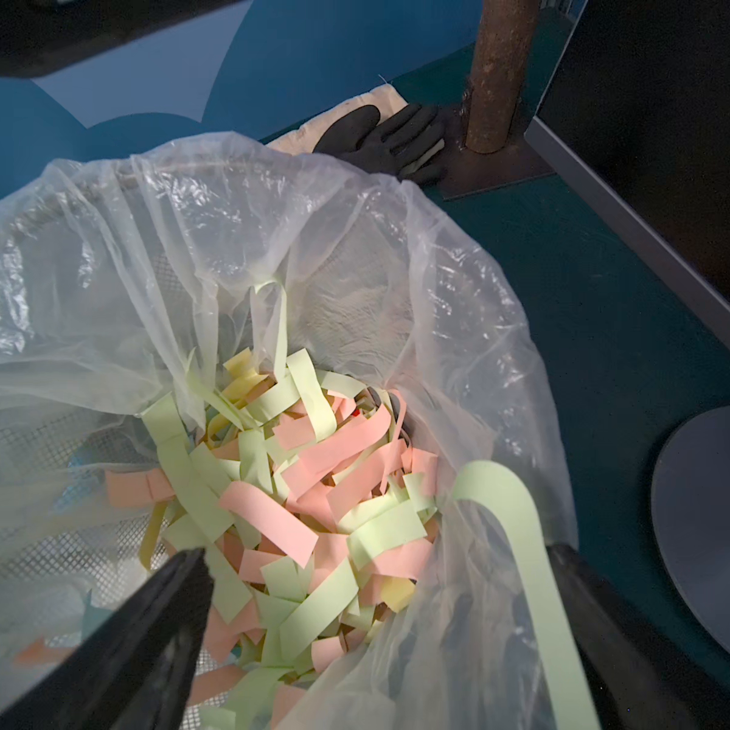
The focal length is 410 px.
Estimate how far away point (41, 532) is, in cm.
19.5
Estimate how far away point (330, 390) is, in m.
0.310
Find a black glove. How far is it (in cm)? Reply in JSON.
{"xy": [382, 148], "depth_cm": 49.6}
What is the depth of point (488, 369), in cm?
13.2
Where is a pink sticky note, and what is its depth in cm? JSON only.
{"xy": [244, 497], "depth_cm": 27.2}
